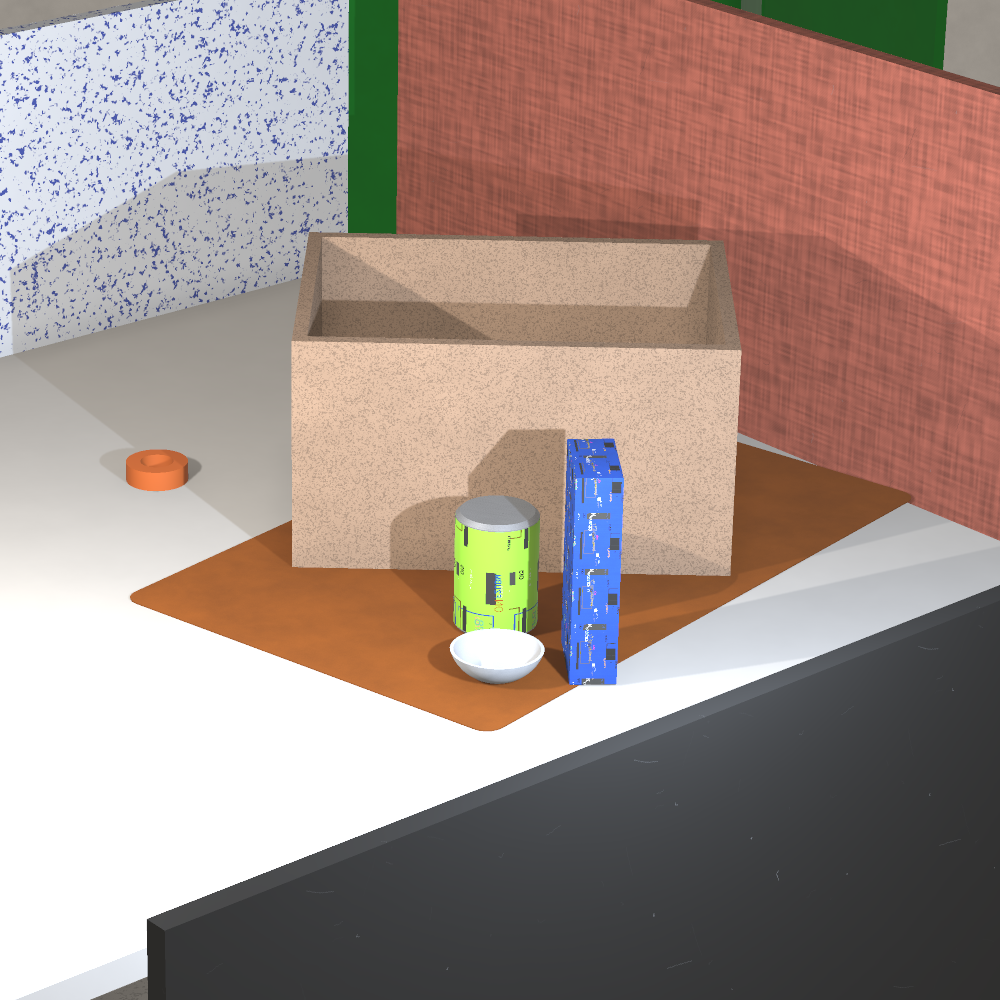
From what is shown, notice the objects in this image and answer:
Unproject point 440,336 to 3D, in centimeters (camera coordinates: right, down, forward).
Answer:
(-5.8, -15.9, 351.2)

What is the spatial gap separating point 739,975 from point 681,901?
0.368 feet

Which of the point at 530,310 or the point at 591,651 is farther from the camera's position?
the point at 530,310

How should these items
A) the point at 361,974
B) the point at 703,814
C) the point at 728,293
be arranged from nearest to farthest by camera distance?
1. the point at 361,974
2. the point at 703,814
3. the point at 728,293

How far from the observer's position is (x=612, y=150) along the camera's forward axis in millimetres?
3811

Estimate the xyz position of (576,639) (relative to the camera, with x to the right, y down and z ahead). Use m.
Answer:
(0.065, 0.118, 3.063)

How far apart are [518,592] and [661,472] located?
0.664ft

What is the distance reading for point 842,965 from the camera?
287.9 cm

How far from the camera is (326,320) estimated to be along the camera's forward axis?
3505 mm

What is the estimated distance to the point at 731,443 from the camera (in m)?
3.245

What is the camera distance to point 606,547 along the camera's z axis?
303.1cm

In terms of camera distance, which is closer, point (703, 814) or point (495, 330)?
point (703, 814)

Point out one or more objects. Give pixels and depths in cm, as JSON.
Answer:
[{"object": "bowl", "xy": [497, 654], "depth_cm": 311.7}]

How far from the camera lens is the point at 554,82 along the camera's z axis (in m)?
3.854

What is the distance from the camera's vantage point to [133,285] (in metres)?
3.864

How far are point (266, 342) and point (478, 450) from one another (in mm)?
638

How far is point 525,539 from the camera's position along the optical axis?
312.6 centimetres

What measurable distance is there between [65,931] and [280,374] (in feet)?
3.806
